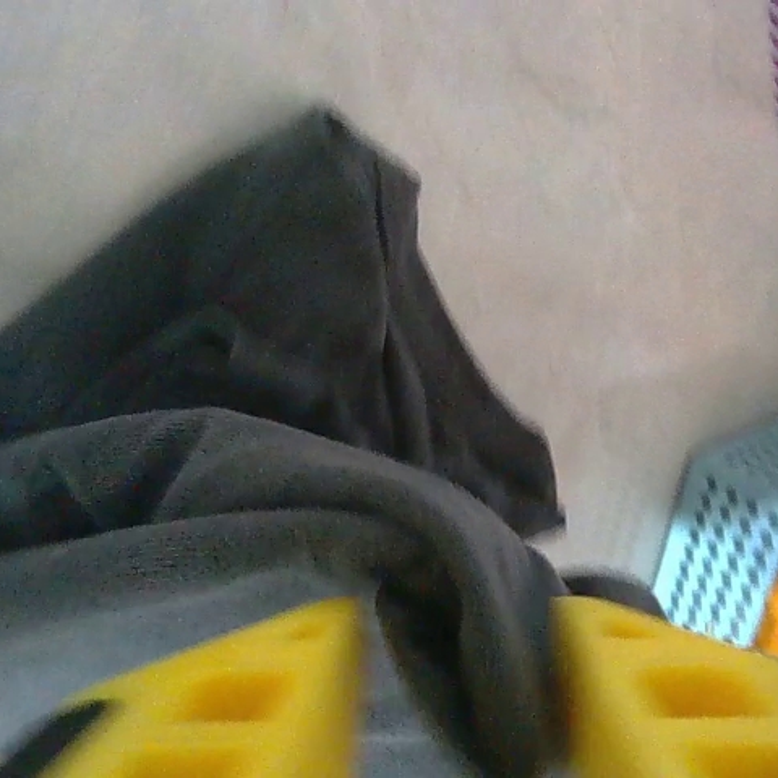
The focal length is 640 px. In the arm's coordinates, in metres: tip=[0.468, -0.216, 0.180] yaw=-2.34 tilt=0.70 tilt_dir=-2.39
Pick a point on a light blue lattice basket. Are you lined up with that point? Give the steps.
Light blue lattice basket: pixel (730, 519)
Going straight down, the gripper lands at: (159, 348)
Error right in the picture ≈ 0.311 m
Error up in the picture ≈ -0.200 m
Picture right, in the arm's axes = (cos(yaw), sin(yaw)) = (cos(-2.34), sin(-2.34)) = (-0.696, -0.718)
Picture up, in the arm's axes = (-sin(yaw), cos(yaw)) = (0.718, -0.696)
Move = error right · picture right + error up · picture up = 0.311 · (-0.696, -0.718) + (-0.200) · (0.718, -0.696) = (-0.360, -0.084) m
New position = tip + move = (0.468, -0.216) + (-0.360, -0.084) = (0.108, -0.300) m
Distance to move = √((-0.360)² + (-0.084)²) = 0.370 m
Lined up (within 0.02 m)? 0.370 ≥ 0.02, so no
